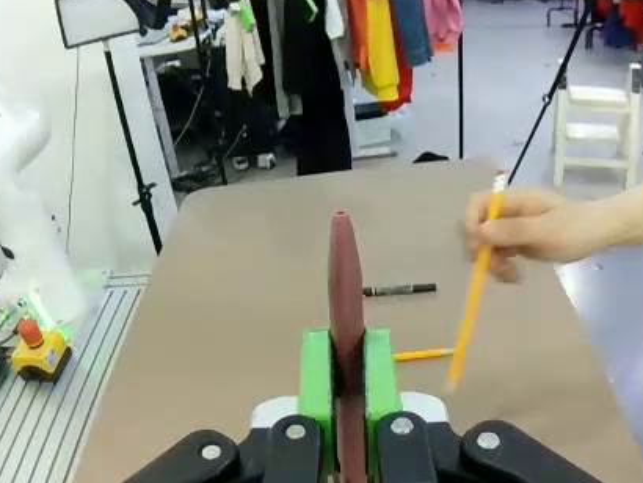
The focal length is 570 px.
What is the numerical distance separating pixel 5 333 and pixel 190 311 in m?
0.420

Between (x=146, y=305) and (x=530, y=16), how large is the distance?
20.513ft

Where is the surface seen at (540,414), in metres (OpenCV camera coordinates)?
(0.229, 0.186, 0.555)

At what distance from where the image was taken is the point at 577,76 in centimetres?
391.7

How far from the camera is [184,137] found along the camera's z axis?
11.746ft

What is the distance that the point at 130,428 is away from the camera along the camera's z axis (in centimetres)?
61.7

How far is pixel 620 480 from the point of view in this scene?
1.524 ft

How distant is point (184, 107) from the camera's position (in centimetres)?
360.8

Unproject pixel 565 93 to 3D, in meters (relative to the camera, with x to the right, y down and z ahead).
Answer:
(1.180, -0.709, 2.520)

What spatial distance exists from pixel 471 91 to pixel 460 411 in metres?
3.670

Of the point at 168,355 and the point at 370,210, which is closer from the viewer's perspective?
the point at 168,355

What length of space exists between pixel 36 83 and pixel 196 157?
1818 millimetres

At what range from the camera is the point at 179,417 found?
62.4cm

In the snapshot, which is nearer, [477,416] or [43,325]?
[477,416]

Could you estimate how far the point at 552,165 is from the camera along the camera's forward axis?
2875mm

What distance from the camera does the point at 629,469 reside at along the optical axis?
18.61 inches

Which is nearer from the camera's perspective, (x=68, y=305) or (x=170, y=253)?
(x=170, y=253)
